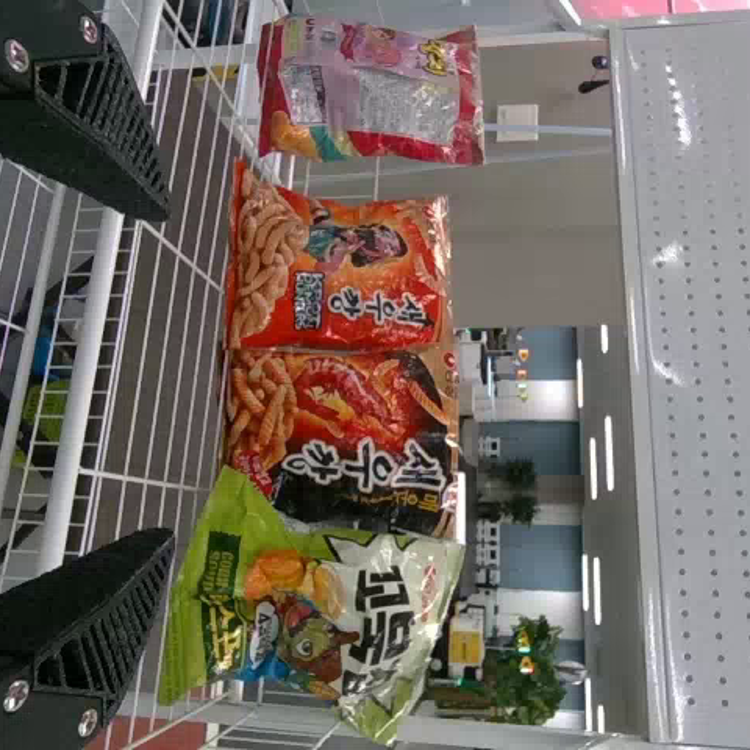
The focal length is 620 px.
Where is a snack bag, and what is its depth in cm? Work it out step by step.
Location: (352, 89)
Edge pixels: (263, 86), (481, 93)
Span in pixels = √((481 − 263)² + (93 − 86)²) = 218 px
True span ≈ 21.3 cm
Distance from the camera = focal length × true span ÷ span in pixels = 620 × 21.3 ÷ 218 = 60.6 cm
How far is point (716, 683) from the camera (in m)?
0.475
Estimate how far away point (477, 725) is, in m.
0.494
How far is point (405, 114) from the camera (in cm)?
58.5
